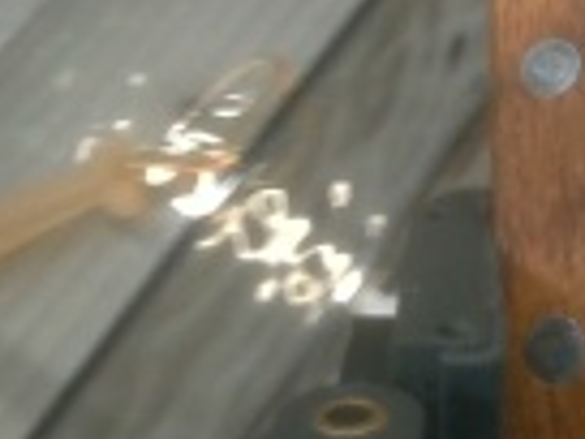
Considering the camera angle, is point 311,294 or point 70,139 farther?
point 70,139

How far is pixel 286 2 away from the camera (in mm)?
293

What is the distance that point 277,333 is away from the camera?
21.4 cm

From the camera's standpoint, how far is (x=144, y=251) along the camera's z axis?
26.6cm

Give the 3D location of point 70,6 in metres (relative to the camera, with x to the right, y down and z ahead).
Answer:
(-0.069, -0.068, 0.316)

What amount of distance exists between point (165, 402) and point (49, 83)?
14.6cm

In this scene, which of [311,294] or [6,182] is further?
[6,182]

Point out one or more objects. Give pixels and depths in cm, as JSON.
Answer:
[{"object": "wood-handled utensil", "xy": [561, 10], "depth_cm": 8.4}, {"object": "small wooden spoon", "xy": [58, 213], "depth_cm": 26.9}]

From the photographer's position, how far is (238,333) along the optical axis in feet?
0.656

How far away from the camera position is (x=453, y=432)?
2.84 inches

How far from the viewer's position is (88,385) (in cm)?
16.6

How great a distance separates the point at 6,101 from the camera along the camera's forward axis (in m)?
0.304

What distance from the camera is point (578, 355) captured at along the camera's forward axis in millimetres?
82

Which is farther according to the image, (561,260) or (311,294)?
(311,294)

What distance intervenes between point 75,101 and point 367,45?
0.433ft

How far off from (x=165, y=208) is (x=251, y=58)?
5.3 cm

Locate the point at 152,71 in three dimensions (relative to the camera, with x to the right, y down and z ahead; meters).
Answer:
(-0.040, -0.045, 0.294)

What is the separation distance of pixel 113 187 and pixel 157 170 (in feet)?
0.041
